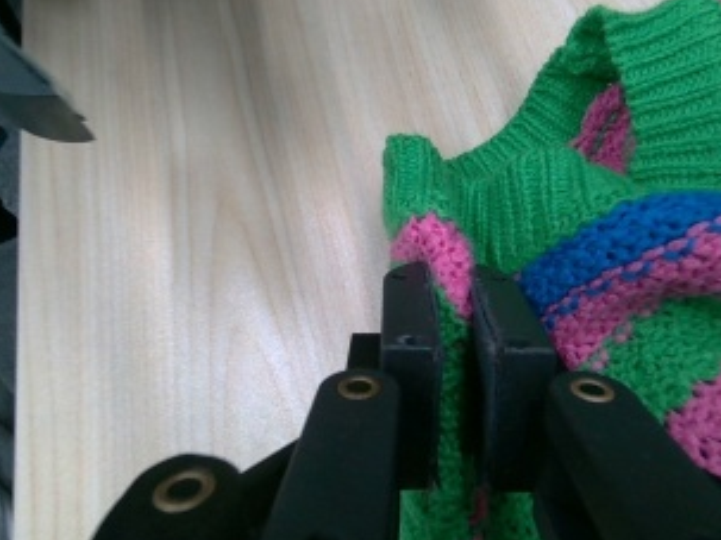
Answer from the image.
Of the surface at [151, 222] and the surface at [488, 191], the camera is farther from the surface at [151, 222].
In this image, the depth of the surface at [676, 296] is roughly 2.8 inches.
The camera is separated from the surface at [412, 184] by 3.8 inches.
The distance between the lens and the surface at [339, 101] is 6.5 inches.
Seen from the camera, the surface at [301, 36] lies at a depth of 7.0 inches.
